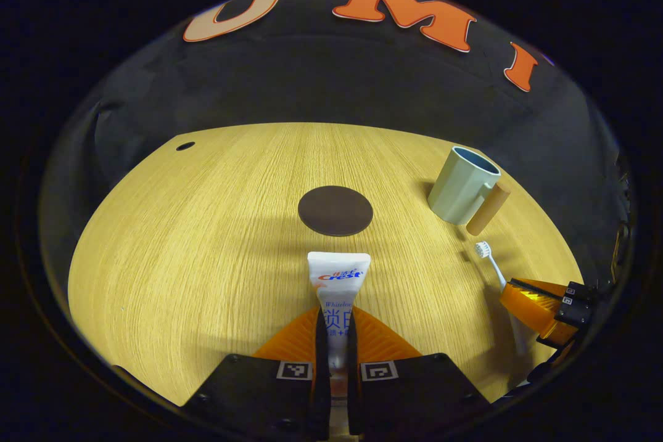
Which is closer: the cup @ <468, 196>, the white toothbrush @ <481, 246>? white toothbrush
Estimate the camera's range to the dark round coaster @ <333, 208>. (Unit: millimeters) 251
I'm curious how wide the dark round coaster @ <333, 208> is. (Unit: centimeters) 10
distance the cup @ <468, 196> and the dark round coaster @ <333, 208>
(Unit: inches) 7
